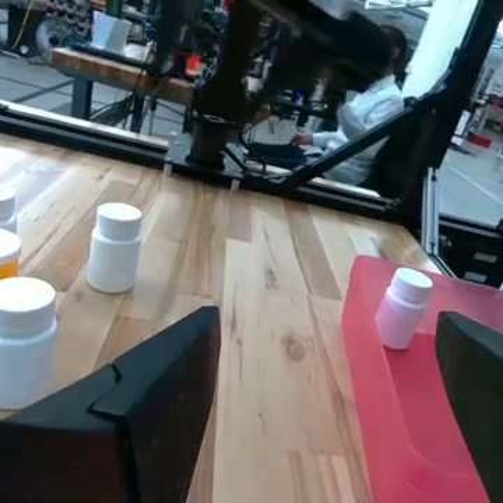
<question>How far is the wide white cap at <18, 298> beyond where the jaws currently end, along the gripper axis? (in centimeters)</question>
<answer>13.1</answer>
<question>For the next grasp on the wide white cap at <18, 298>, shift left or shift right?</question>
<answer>left</answer>
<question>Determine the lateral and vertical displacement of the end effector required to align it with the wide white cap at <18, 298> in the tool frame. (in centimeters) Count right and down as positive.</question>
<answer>[-16.4, 5.3]</answer>
